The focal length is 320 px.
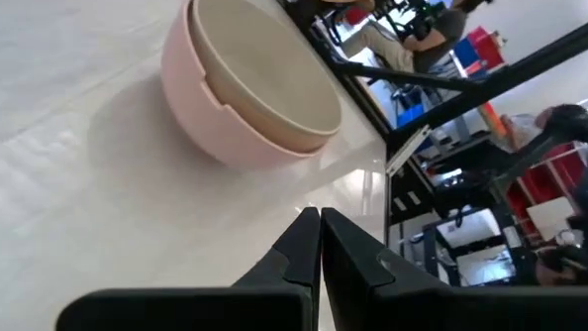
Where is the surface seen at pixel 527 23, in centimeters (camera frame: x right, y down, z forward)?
(251.8, -153.6, 346.7)

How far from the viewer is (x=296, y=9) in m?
0.711

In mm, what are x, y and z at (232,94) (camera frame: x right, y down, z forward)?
(-44, -51, 229)

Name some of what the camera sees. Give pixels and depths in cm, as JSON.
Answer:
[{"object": "grey-beige bowl", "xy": [266, 75], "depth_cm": 36.6}, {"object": "pale pink-cream bowl", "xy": [203, 95], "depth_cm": 22.9}]

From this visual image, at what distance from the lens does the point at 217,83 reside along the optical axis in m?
0.228

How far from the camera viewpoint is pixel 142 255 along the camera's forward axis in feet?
0.775

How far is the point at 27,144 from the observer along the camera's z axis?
20.4 centimetres

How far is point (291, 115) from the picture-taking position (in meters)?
0.359

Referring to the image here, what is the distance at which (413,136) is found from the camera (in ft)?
2.673

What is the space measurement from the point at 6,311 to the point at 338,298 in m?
0.188

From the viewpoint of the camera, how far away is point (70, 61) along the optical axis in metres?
0.250

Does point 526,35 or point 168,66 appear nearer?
point 168,66

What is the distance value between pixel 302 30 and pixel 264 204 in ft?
1.645

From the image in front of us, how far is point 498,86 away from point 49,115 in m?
0.774

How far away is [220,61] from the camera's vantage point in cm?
22.4

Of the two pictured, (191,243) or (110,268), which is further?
(191,243)

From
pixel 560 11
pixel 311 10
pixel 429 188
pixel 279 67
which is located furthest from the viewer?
pixel 560 11
